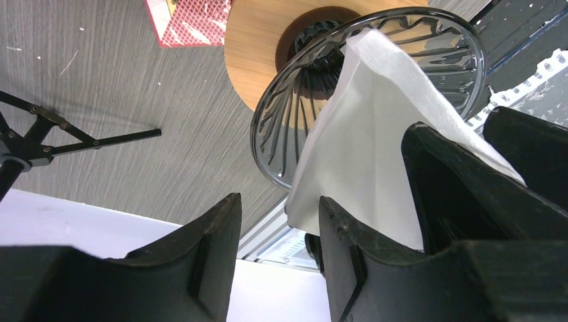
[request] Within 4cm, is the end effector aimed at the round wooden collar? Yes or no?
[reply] No
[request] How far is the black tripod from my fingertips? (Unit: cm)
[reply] 25.6cm
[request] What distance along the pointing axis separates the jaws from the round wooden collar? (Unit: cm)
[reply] 7.5cm
